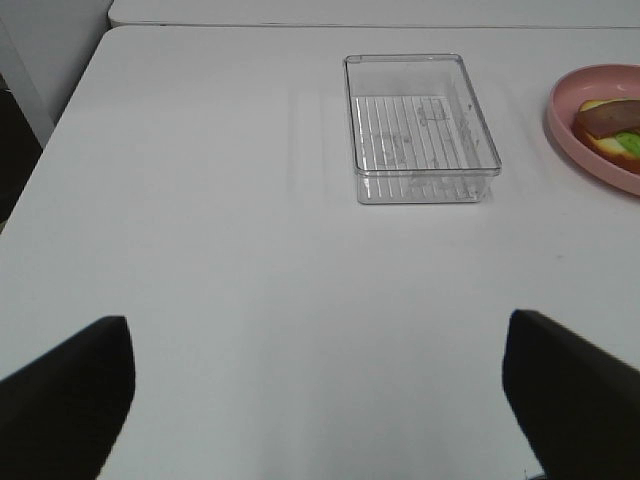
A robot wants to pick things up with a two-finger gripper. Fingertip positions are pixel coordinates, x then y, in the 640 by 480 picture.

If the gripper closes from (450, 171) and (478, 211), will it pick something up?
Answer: Yes

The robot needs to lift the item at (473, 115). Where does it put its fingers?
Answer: [[329, 145], [371, 135]]

